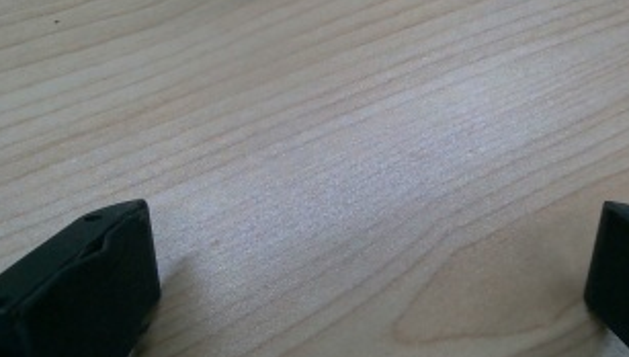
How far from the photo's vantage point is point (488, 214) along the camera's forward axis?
105 millimetres

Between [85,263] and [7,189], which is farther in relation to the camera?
[7,189]

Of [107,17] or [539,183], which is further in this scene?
[107,17]

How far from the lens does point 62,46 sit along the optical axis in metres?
0.132

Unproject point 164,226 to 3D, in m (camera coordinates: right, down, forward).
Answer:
(-0.035, 0.011, 0.105)

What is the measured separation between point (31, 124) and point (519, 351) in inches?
5.14

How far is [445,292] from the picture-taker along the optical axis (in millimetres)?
96

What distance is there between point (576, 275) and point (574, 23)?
0.081m

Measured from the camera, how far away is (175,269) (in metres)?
0.100

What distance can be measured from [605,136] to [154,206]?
11.6 cm

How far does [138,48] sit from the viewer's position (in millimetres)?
131

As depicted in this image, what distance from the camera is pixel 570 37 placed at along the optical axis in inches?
5.16

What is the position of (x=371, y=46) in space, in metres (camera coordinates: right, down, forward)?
(0.017, -0.038, 0.130)

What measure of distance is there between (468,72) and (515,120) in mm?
19

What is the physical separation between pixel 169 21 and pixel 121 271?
0.088 metres

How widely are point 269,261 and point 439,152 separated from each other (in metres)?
0.051

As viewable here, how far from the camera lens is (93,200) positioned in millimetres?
108

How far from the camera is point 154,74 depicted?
0.414ft

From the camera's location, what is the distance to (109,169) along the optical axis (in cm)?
11.2

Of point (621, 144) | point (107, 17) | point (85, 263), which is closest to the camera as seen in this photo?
point (85, 263)

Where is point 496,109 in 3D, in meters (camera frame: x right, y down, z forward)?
(0.049, -0.019, 0.119)

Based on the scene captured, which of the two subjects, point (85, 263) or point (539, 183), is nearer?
point (85, 263)

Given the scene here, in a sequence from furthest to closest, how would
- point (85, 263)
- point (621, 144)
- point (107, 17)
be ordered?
point (107, 17), point (621, 144), point (85, 263)
